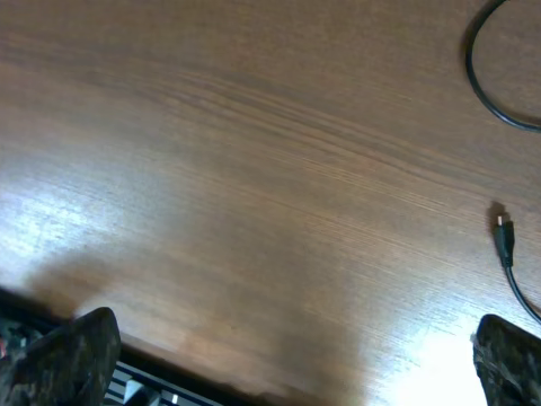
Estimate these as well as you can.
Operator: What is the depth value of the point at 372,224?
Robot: approximately 37.1 cm
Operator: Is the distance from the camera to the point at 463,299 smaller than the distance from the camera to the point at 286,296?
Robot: yep
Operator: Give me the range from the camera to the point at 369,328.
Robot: approximately 39.2 cm
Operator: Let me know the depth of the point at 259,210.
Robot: approximately 40.3 cm
